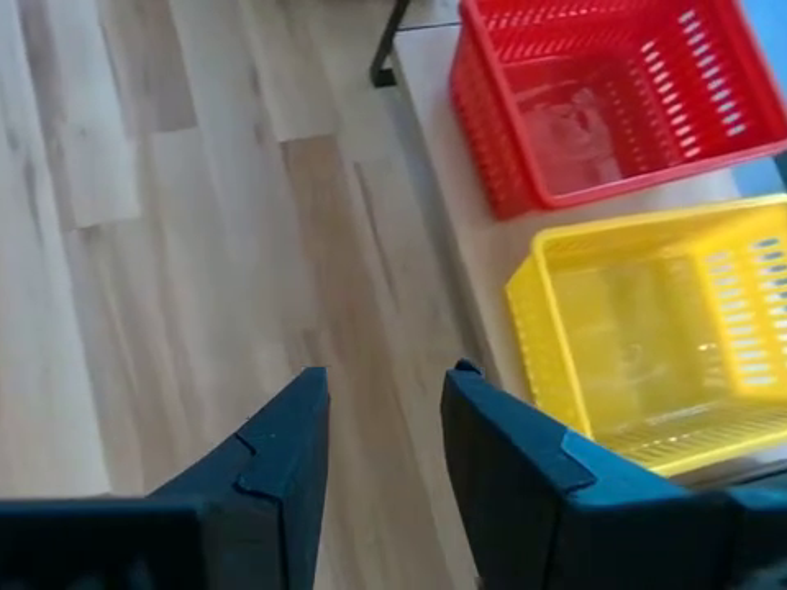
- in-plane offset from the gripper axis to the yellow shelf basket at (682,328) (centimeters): right by 20.0; down by 7.6
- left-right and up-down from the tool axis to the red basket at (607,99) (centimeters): right by 16.7; up by 5.5
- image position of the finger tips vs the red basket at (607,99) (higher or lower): lower
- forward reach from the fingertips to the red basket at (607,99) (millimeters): 279
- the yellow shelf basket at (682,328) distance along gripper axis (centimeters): 20.2
